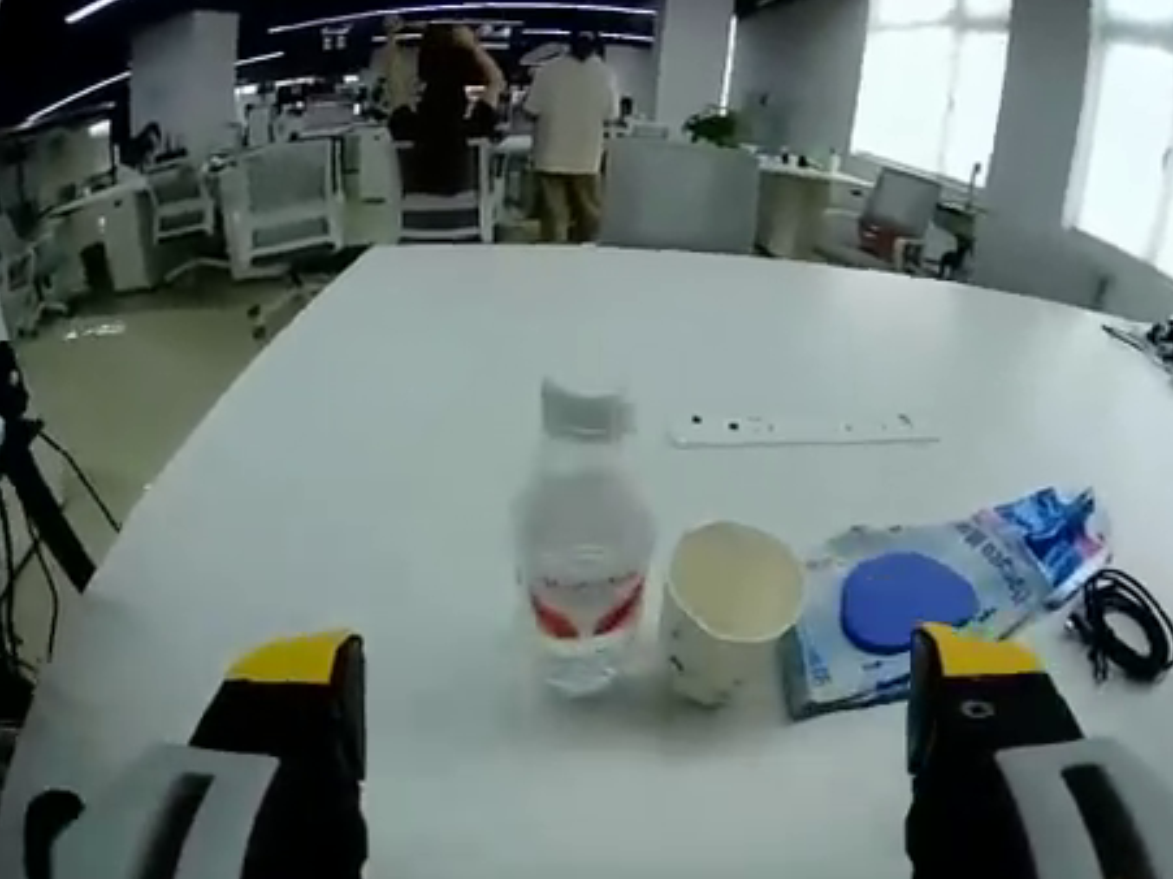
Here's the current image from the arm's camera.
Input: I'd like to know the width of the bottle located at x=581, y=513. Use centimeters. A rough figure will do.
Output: 5 cm
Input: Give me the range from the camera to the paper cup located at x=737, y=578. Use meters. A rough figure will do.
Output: 0.25 m
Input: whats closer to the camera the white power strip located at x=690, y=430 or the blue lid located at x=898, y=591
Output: the blue lid
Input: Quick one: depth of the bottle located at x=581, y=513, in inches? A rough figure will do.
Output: 7 in
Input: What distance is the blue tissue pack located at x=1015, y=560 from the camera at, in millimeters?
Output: 315 mm
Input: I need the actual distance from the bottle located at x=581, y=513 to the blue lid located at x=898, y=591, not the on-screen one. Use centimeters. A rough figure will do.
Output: 24 cm
